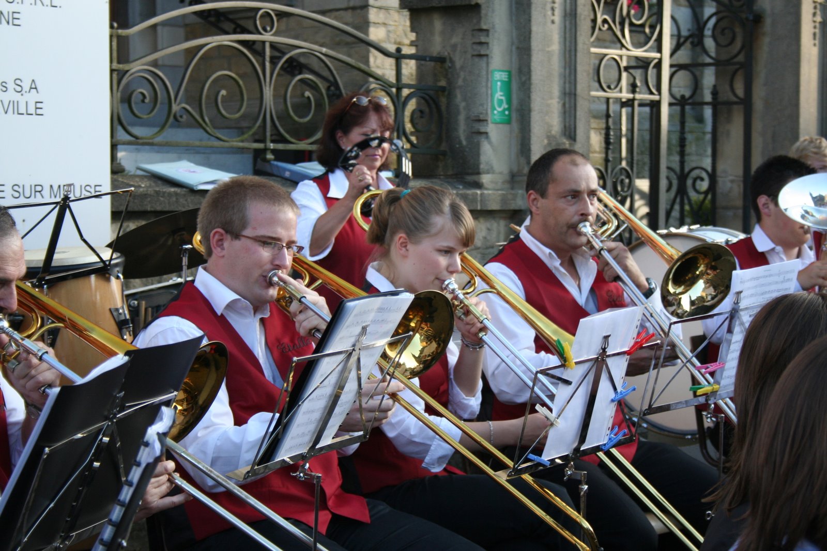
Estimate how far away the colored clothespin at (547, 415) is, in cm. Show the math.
Edges: (536, 404), (559, 424)
Real size ≈ 8.3 cm
Apparent size = √((559 − 536)² + (424 − 404)²) = 30 px
Focal length ≈ 1880 px
Depth = focal length × real size ÷ apparent size = 1880 × 8.3 ÷ 30 = 520.1 cm
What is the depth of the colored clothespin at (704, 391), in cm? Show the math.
Edges: (689, 390), (719, 386)
Real size ≈ 9.1 cm
Apparent size = √((719 − 689)² + (390 − 386)²) = 30 px
Depth = focal length × real size ÷ apparent size = 1880 × 9.1 ÷ 30 = 570.3 cm
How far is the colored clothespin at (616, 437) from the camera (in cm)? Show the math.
Edges: (601, 449), (628, 429)
Real size ≈ 9.8 cm
Apparent size = √((628 − 601)² + (449 − 429)²) = 34 px
Depth = focal length × real size ÷ apparent size = 1880 × 9.8 ÷ 34 = 541.9 cm
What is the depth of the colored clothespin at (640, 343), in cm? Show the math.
Edges: (627, 355), (654, 332)
Real size ≈ 10.2 cm
Apparent size = √((654 − 627)² + (355 − 332)²) = 35 px
Depth = focal length × real size ÷ apparent size = 1880 × 10.2 ÷ 35 = 547.9 cm
